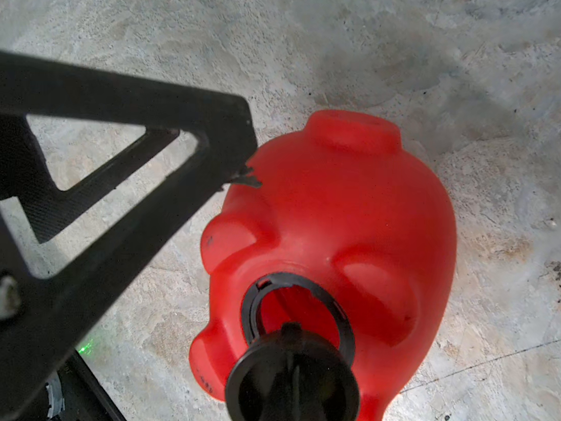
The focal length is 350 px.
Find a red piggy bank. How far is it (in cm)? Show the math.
Pixel: (330, 245)
Endpoints: (218, 215), (437, 330)
Size in the image = sqrt((437 - 218)**2 + (330 - 215)**2) = 247 px
Actual size ~ 8.4 cm
Distance = focal length * actual size / size in the image = 350 * 8.4 / 247 = 11.9 cm
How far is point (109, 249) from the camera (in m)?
0.077
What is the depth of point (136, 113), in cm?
7.6
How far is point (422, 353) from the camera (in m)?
0.123
